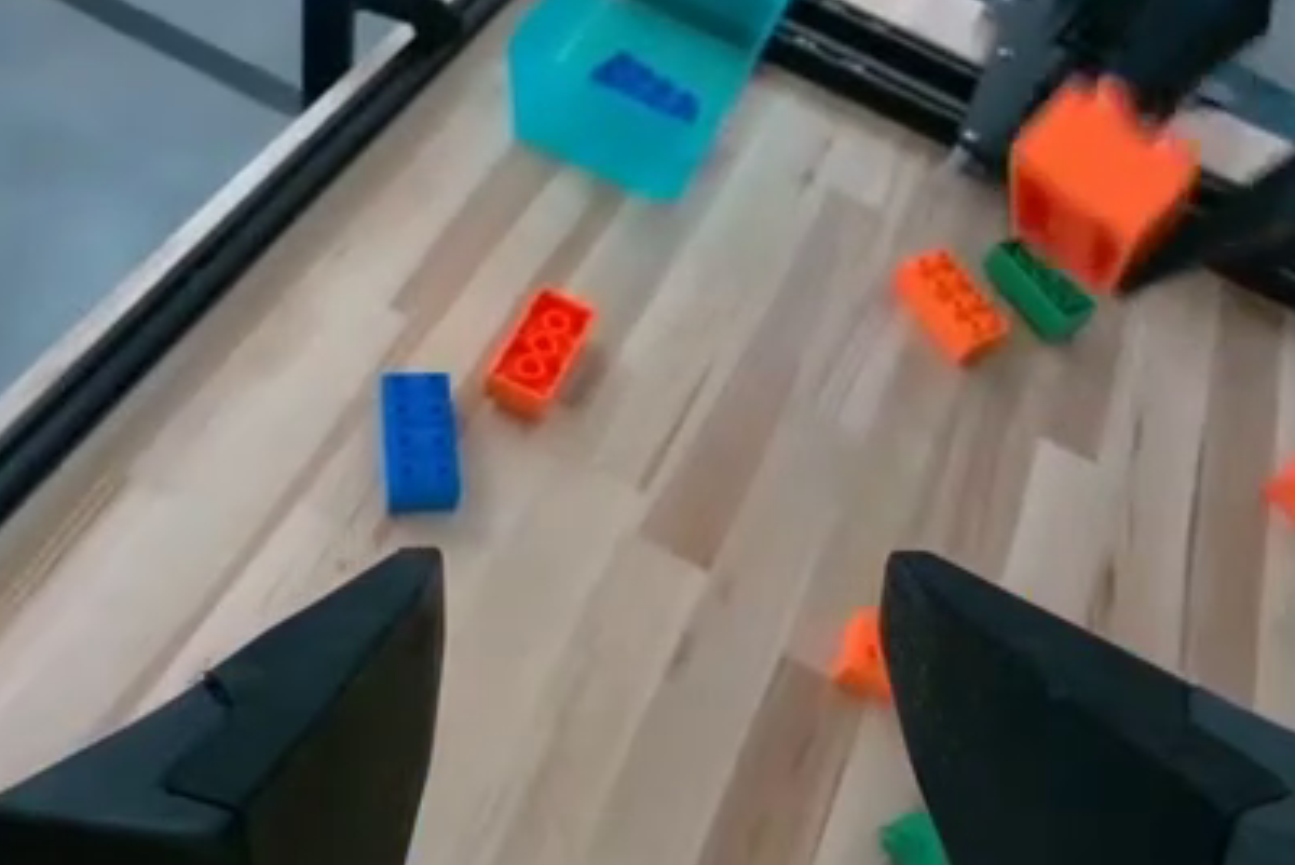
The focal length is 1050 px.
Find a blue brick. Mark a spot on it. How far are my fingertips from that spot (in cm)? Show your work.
Where the fingertips would meet: pixel (683, 604), depth ≈ 11.0 cm
Blue brick: pixel (425, 477), depth ≈ 46.2 cm
Forward = object depth - fingertip depth = 46.2 - 11.0 = 35.2 cm
Right of the fingertips ≈ -8.1 cm
Down from the fingertips ≈ 0.6 cm
Distance = √(forward² + right² + down²) = √(35.2² + (-8.1)² + 0.6²) = 36.1 cm
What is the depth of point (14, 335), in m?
1.503
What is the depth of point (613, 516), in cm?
48.9
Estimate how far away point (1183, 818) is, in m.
0.062
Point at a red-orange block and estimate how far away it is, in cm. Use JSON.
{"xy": [532, 364], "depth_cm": 50.4}
